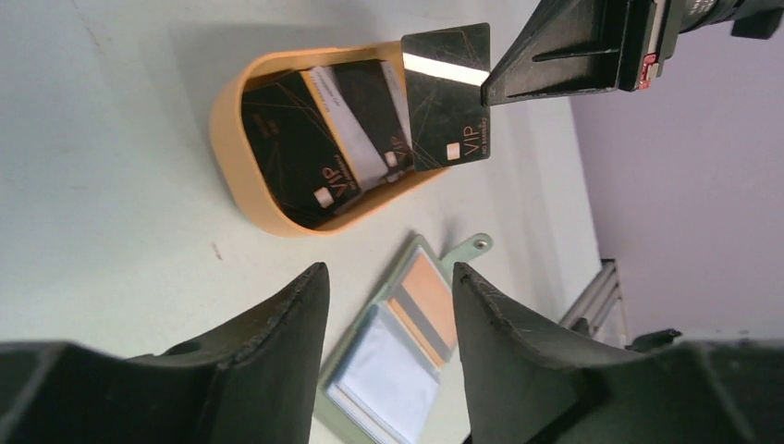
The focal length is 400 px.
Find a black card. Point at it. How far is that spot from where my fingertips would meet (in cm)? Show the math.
Where the fingertips would meet: at (389, 271), depth ≈ 14.9 cm
Black card: at (447, 53), depth ≈ 23.2 cm
Forward = object depth − fingertip depth = 23.2 − 14.9 = 8.3 cm
Right of the fingertips ≈ 3.3 cm
Down from the fingertips ≈ -11.7 cm
Total distance = √(forward² + right² + down²) = √(8.3² + 3.3² + (-11.7)²) = 14.7 cm
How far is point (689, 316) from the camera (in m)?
0.698
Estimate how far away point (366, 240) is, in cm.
30.0
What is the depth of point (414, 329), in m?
0.315
